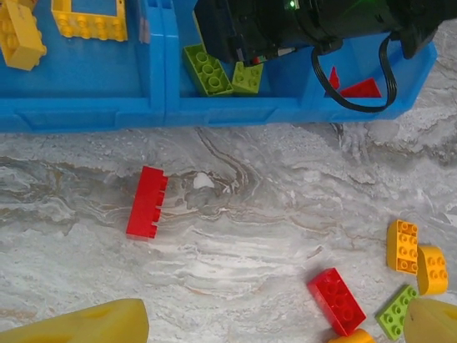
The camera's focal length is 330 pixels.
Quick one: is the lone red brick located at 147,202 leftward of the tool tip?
yes
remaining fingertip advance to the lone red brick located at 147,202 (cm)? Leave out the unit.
18.9
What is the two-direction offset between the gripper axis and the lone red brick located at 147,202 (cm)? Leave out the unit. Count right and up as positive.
-11.4, -6.0
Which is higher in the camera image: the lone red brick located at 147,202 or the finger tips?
the lone red brick located at 147,202
